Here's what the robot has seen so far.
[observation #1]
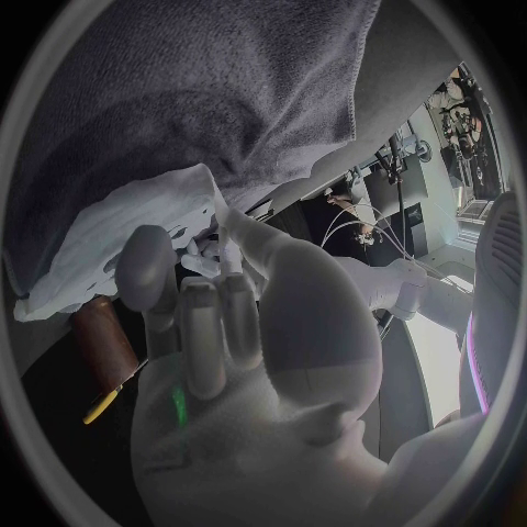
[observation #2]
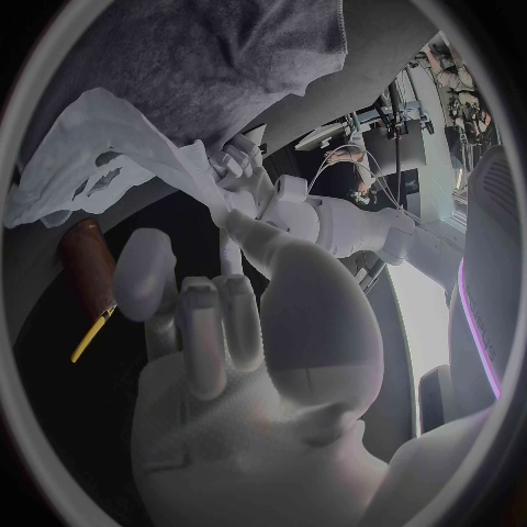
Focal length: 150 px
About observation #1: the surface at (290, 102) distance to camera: 2.5 inches
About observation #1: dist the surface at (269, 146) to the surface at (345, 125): 3.0 inches
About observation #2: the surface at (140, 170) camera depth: 6.1 inches
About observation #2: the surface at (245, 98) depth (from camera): 6.1 inches
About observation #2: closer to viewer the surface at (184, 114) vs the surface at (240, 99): The surface at (184, 114)
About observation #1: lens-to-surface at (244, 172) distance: 5.0 inches
